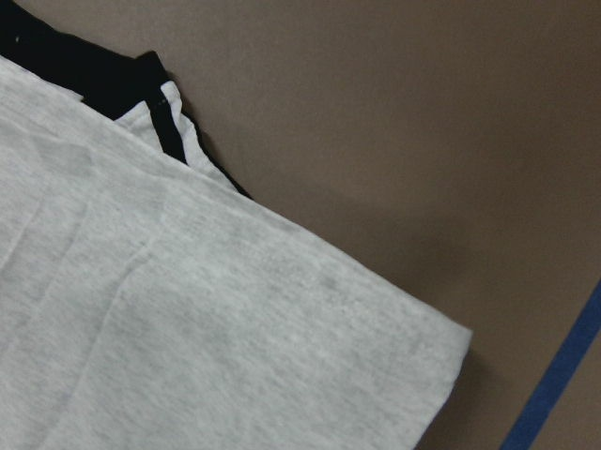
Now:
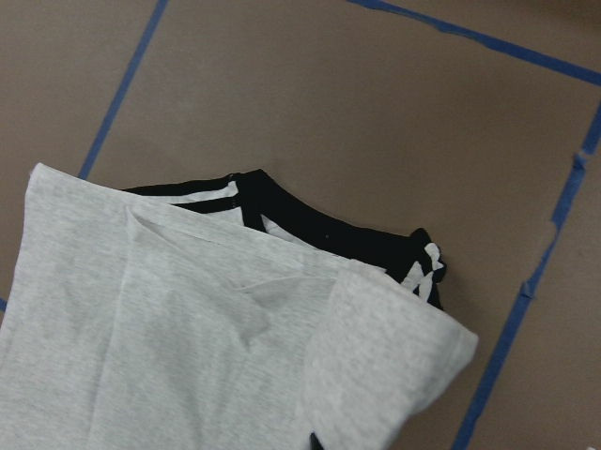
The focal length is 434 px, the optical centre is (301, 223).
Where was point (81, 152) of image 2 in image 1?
out of view
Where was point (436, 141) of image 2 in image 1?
out of view
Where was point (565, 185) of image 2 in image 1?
out of view
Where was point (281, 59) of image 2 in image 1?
out of view
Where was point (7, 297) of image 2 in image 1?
out of view
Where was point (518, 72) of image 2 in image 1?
out of view
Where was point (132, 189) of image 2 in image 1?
out of view
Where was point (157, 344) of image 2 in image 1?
out of view
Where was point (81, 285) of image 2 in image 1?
out of view
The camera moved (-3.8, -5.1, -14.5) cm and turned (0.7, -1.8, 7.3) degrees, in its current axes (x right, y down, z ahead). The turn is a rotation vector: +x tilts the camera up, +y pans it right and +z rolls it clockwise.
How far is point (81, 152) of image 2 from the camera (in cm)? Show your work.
Match in image 1: out of view, so can't triangulate
Depth ≈ 41.5 cm
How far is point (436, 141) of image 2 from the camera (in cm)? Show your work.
Match in image 1: out of view, so can't triangulate
Depth ≈ 35.9 cm
